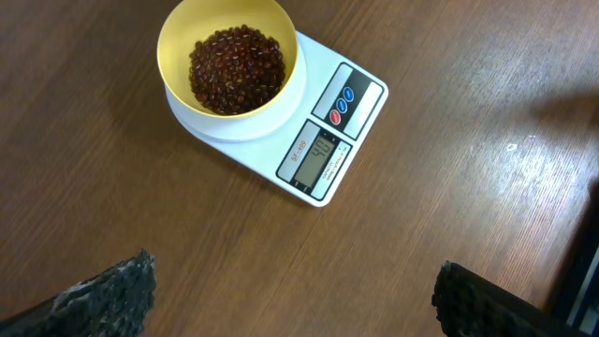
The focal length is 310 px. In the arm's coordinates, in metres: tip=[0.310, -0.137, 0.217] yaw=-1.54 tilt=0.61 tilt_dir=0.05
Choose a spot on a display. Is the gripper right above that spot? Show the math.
Display: pixel (321, 150)
Spot straight below the gripper: (301, 233)
Gap right in the image ≈ 0.020 m
Gap up in the image ≈ 0.086 m
Image right, in the arm's axes = (cos(yaw), sin(yaw)) = (cos(-1.54), sin(-1.54)) = (0.031, -1.000)
Image up, in the arm's axes = (-sin(yaw), cos(yaw)) = (1.000, 0.031)
Move = gap right × image right + gap up × image up = 0.020 × (0.031, -1.000) + 0.086 × (1.000, 0.031) = (0.087, -0.017) m
Goal = tip + move = (0.310, -0.137) + (0.087, -0.017) = (0.397, -0.154) m
Length of the move = √(0.087² + (-0.017)²) = 0.089 m
Lined up (within 0.02 m)? 0.089 ≥ 0.02, so no
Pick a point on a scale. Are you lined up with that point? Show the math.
Scale: pixel (296, 143)
Spot straight below the gripper: (301, 233)
Gap right in the image ≈ -0.006 m
Gap up in the image ≈ 0.091 m
Image right, in the arm's axes = (cos(yaw), sin(yaw)) = (cos(-1.54), sin(-1.54)) = (0.031, -1.000)
Image up, in the arm's axes = (-sin(yaw), cos(yaw)) = (1.000, 0.031)
Move = gap right × image right + gap up × image up = -0.006 × (0.031, -1.000) + 0.091 × (1.000, 0.031) = (0.091, 0.009) m
Goal = tip + move = (0.310, -0.137) + (0.091, 0.009) = (0.401, -0.128) m
Length of the move = √(0.091² + 0.009²) = 0.091 m
Lined up (within 0.02 m)? 0.091 ≥ 0.02, so no
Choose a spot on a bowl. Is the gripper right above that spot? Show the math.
Bowl: pixel (200, 17)
Spot straight below the gripper: (301, 233)
Gap right in the image ≈ -0.096 m
Gap up in the image ≈ 0.200 m
Image right, in the arm's axes = (cos(yaw), sin(yaw)) = (cos(-1.54), sin(-1.54)) = (0.031, -1.000)
Image up, in the arm's axes = (-sin(yaw), cos(yaw)) = (1.000, 0.031)
Move = gap right × image right + gap up × image up = -0.096 × (0.031, -1.000) + 0.200 × (1.000, 0.031) = (0.197, 0.102) m
Goal = tip + move = (0.310, -0.137) + (0.197, 0.102) = (0.507, -0.035) m
Length of the move = √(0.197² + 0.102²) = 0.222 m
Lined up (within 0.02 m)? 0.222 ≥ 0.02, so no
